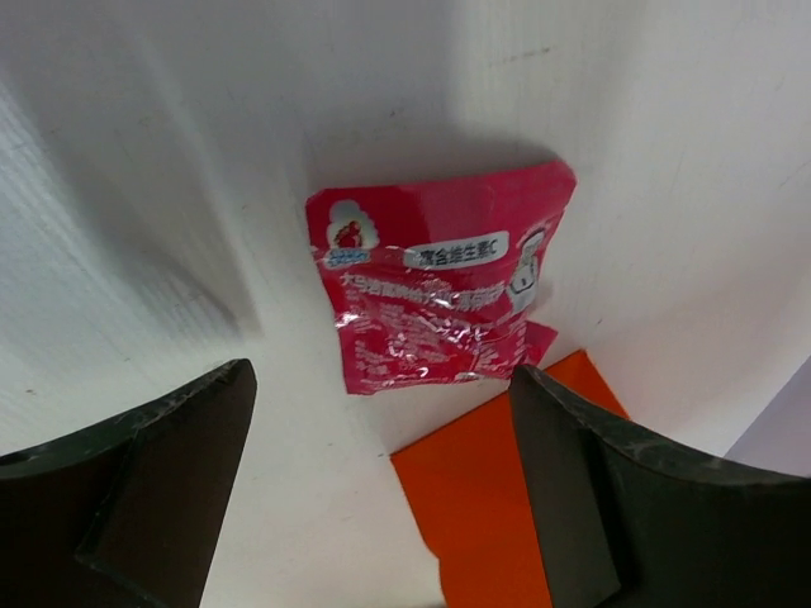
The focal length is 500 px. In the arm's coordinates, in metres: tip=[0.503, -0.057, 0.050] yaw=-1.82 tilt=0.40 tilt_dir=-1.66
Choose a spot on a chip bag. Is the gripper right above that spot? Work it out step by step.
Chip bag: pixel (428, 266)
Going straight down, the gripper lands at: (360, 327)
Offset right in the picture ≈ 0.018 m
Offset up in the picture ≈ 0.029 m
Picture right, in the arm's axes = (cos(yaw), sin(yaw)) = (cos(-1.82), sin(-1.82)) = (-0.247, -0.969)
Picture up, in the arm's axes = (-sin(yaw), cos(yaw)) = (0.969, -0.247)
Move = offset right · picture right + offset up · picture up = 0.018 · (-0.247, -0.969) + 0.029 · (0.969, -0.247) = (0.024, -0.025) m
Goal = tip + move = (0.503, -0.057) + (0.024, -0.025) = (0.527, -0.082) m
Distance to move = √(0.024² + (-0.025)²) = 0.035 m
Lined up (within 0.02 m)? 0.035 ≥ 0.02, so no
